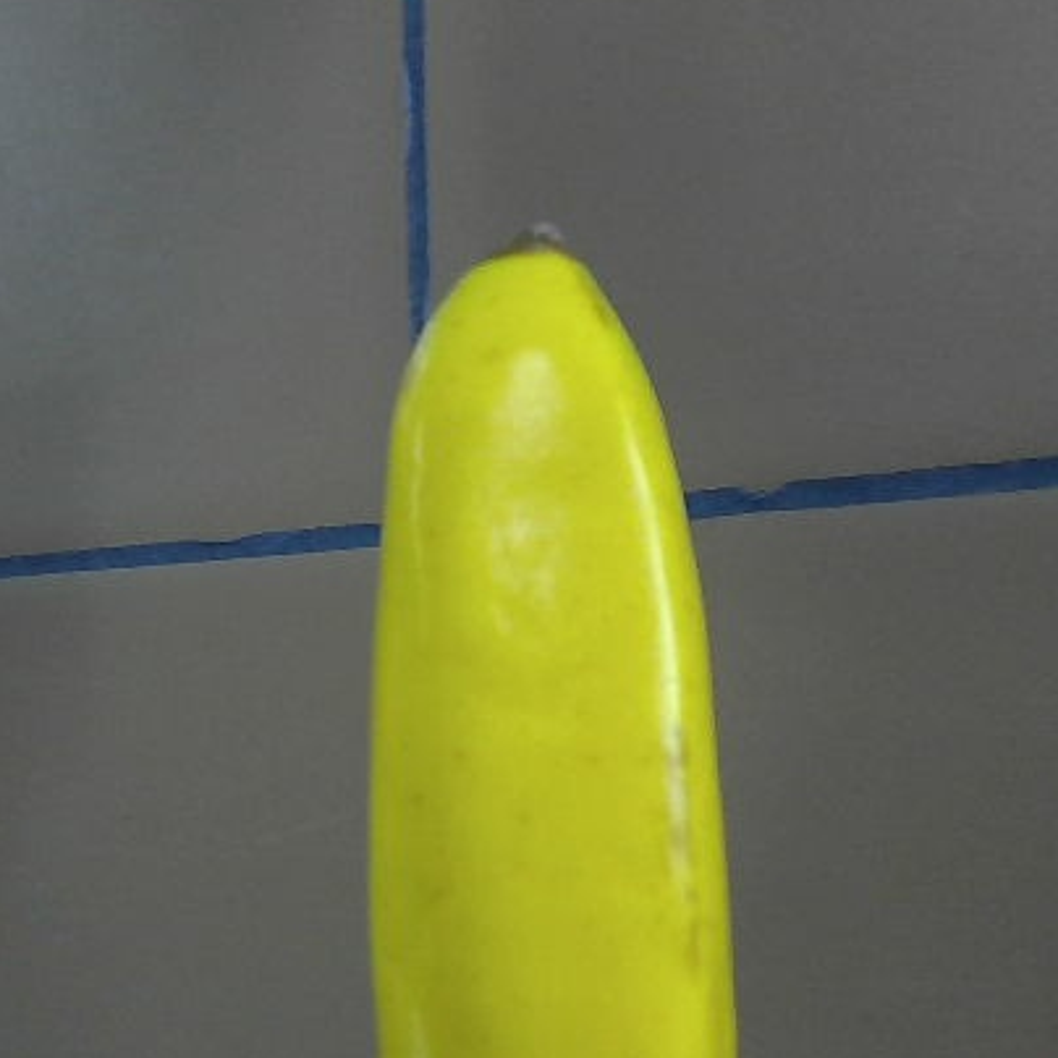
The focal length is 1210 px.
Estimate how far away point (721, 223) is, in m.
0.438
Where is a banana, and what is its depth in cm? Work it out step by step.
Pixel: (546, 818)
Edges: (373, 736), (710, 718)
Apparent size = sqrt((710 - 373)^2 + (736 - 718)^2) = 337 px
Physical size: about 3.6 cm
Depth = focal length * physical size / apparent size = 1210 * 3.6 / 337 = 12.9 cm
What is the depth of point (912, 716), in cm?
39.1
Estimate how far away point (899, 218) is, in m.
0.410
